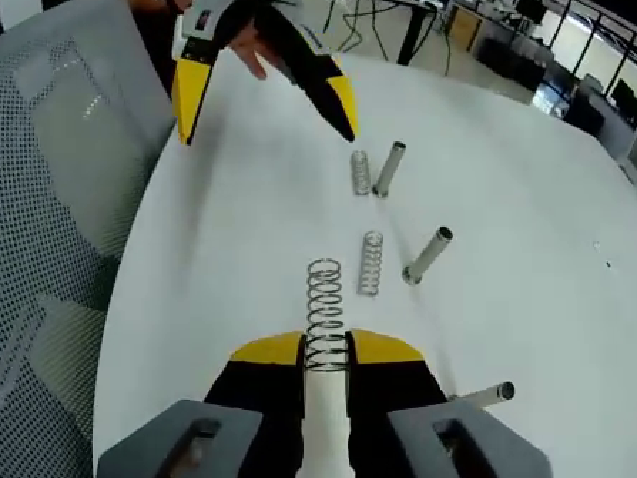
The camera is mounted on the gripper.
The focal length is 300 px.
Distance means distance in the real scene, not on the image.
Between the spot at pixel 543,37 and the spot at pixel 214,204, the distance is 589.5 cm.
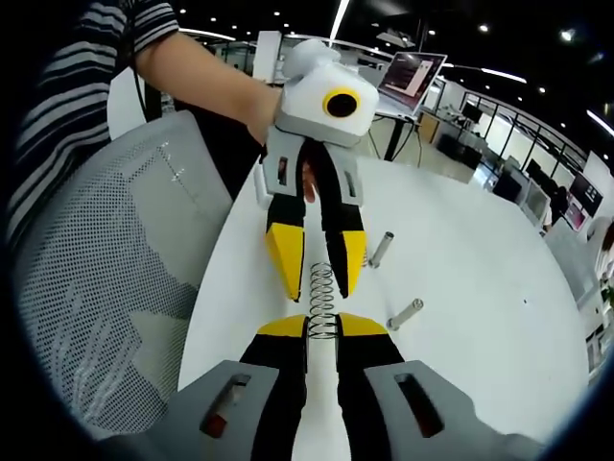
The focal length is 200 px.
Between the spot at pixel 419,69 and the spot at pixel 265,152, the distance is 66.1 cm.
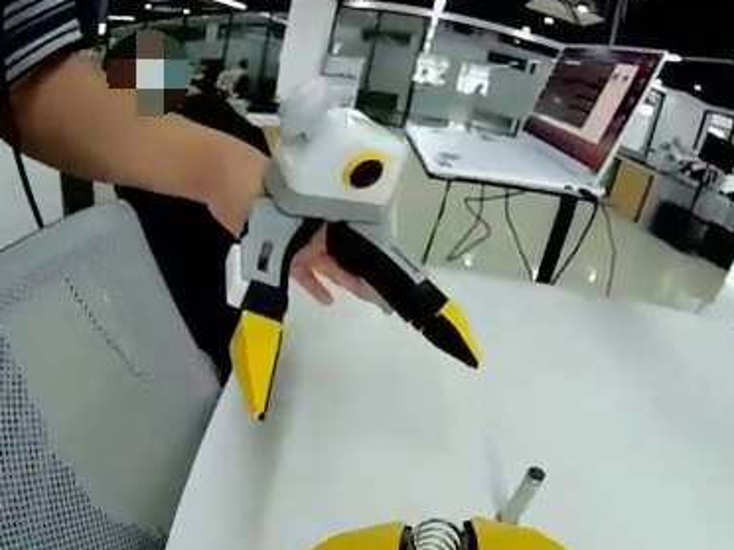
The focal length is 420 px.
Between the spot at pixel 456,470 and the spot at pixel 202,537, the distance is 18.3 cm.
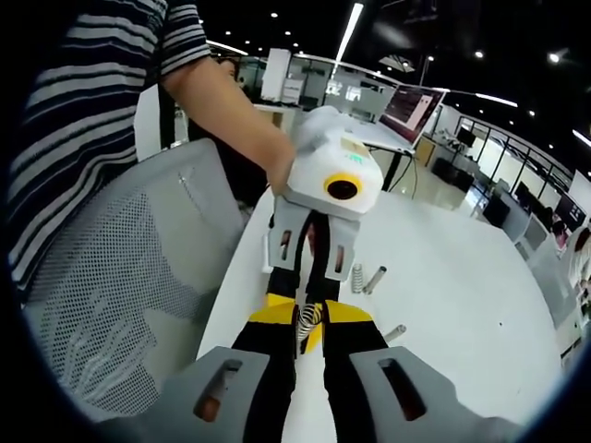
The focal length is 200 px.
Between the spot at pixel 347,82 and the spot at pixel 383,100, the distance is 105.2 cm.
